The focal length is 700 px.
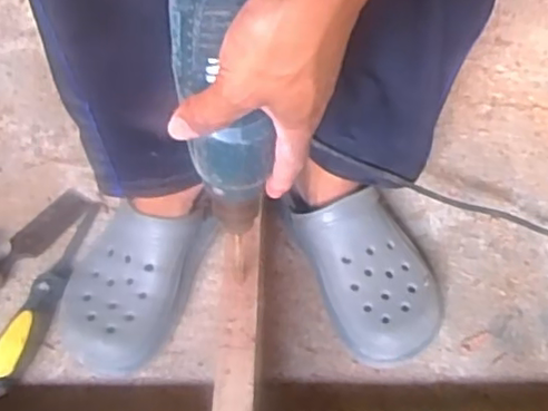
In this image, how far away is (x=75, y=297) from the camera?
27.10 inches

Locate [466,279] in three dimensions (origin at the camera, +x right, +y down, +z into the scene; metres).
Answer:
(0.211, 0.081, 0.759)

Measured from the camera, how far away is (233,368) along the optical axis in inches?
20.92

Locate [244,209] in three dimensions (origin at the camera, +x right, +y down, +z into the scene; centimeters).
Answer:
(-2.0, 0.4, 48.6)

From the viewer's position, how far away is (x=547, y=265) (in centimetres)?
77.1

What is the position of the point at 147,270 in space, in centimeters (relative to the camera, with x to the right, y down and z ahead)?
(-12.1, 6.3, 67.6)

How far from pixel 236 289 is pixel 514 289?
0.34 meters

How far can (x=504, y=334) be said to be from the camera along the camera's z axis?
723 millimetres

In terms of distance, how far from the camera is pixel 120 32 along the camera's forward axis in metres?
0.54

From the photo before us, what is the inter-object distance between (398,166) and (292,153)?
32.0 centimetres

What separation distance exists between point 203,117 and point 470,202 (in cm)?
52.3

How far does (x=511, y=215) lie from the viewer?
31.90 inches

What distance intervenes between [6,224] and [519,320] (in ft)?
1.87

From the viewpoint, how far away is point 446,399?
0.68 m

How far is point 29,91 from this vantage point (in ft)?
3.00

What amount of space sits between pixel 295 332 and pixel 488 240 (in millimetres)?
250

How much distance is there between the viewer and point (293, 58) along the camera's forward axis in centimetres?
33.4
